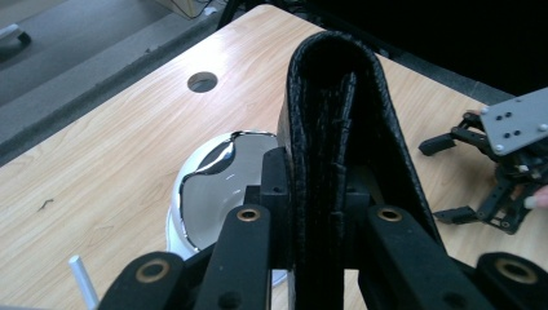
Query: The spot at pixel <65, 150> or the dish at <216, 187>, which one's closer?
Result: dish at <216, 187>
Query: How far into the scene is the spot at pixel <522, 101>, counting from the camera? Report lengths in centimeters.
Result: 25.7
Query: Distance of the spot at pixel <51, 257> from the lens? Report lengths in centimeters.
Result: 31.1
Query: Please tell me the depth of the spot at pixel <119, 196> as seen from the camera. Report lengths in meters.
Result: 0.352
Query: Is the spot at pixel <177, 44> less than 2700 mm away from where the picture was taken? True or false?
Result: True.
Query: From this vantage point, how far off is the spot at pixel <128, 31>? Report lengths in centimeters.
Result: 154.5
